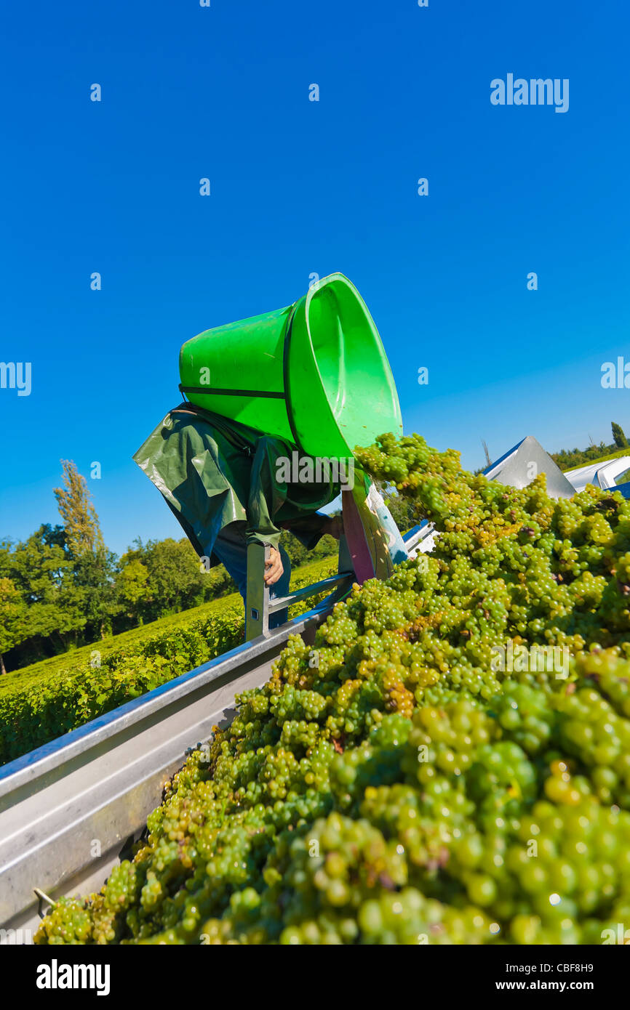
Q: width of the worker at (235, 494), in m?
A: Approx. 0.41 m
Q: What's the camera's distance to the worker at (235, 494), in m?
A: Approx. 1.63 m
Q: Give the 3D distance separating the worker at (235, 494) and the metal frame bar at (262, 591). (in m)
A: Approx. 0.30 m
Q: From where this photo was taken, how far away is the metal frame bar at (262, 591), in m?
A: Approx. 1.52 m
